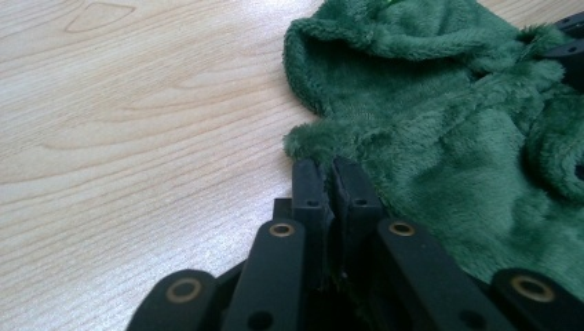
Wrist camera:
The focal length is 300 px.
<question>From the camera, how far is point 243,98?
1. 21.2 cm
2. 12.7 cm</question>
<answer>2</answer>
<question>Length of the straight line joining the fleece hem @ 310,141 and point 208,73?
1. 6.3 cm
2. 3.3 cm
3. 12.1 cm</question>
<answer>1</answer>
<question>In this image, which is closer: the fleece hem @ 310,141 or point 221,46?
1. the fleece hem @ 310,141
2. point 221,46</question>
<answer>1</answer>
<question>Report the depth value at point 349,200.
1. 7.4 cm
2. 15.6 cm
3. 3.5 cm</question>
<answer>1</answer>
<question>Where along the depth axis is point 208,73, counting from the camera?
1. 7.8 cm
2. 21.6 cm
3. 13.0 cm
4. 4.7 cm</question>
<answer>3</answer>
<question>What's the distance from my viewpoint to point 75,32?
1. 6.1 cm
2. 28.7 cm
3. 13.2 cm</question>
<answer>3</answer>
